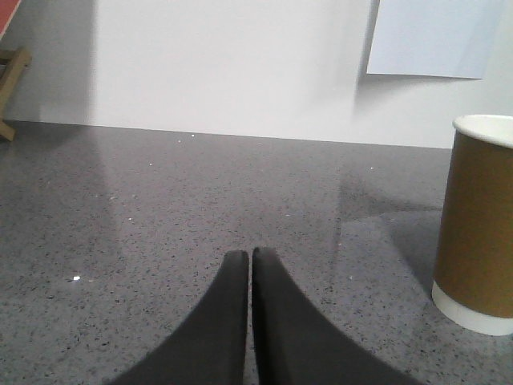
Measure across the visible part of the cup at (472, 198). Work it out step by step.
Actual span ~ 15.0 cm
Edge pixels: (472, 115), (472, 330)
Span in pixels = 330 - 115 = 215 px
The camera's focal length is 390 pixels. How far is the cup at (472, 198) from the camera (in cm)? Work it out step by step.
Depth = focal length * actual span / span in pixels = 390 * 15.0 / 215 = 27.2 cm
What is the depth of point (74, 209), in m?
0.39
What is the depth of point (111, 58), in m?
0.64
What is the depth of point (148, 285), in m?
0.29
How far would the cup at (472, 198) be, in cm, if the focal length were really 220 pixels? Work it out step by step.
Depth = focal length * actual span / span in pixels = 220 * 15.0 / 215 = 15.3 cm
